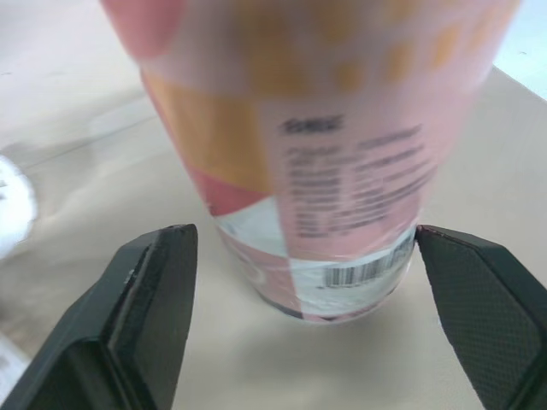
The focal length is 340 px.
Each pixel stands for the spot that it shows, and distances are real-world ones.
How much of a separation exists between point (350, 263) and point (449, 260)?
26 millimetres

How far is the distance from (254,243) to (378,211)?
0.029 meters

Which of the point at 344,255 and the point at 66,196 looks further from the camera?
the point at 66,196

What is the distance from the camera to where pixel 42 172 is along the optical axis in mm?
165

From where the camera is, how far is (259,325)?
10.7 cm

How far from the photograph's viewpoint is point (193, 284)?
91mm

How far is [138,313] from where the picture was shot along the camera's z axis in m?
0.060

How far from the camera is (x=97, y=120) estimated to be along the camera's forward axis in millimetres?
177

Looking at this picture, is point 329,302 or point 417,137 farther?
point 329,302

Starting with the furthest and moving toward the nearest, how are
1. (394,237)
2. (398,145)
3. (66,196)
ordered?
(66,196) → (394,237) → (398,145)

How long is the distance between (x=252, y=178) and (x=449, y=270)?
56 millimetres

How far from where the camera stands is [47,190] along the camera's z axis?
156mm

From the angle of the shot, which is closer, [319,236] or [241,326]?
[319,236]

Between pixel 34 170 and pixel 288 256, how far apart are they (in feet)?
0.509

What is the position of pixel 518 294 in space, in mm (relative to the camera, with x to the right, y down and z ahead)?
(46, 16, 62)

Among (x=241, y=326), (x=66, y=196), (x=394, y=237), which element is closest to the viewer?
(x=394, y=237)

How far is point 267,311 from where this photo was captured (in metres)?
0.109

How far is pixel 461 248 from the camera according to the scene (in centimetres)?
7.7

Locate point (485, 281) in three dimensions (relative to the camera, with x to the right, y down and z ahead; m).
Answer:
(0.044, 0.015, 0.069)

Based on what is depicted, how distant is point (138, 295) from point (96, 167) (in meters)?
0.122

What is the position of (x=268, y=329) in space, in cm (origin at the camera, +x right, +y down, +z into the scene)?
(-0.2, 3.9, 10.6)

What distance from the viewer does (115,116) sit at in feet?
0.578
